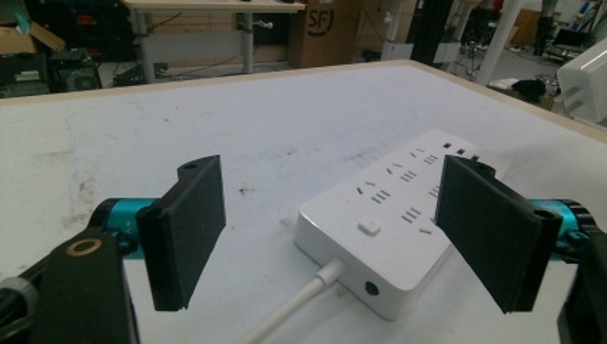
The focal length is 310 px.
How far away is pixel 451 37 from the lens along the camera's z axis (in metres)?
2.51

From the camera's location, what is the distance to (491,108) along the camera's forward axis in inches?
19.45

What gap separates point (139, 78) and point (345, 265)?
2.16 m

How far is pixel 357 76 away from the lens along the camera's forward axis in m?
0.55

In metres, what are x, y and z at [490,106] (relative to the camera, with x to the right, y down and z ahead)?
(0.303, -0.106, 0.502)

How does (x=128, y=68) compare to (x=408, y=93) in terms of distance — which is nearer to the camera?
(x=408, y=93)

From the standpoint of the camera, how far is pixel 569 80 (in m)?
0.23

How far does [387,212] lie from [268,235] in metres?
0.09

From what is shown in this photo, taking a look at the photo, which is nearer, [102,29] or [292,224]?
[292,224]

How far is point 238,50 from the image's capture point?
1.88 meters

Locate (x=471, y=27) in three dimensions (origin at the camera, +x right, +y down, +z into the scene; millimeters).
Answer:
(1429, -1225, 2624)

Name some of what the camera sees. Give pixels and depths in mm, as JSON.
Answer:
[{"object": "power strip", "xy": [400, 215], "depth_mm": 215}]

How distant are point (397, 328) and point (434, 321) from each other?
0.03 meters

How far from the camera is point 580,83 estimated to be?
8.85 inches

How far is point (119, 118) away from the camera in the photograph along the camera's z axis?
346mm

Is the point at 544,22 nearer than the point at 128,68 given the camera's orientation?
No

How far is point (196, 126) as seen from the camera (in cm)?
34.8

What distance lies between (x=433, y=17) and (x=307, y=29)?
4.245 ft
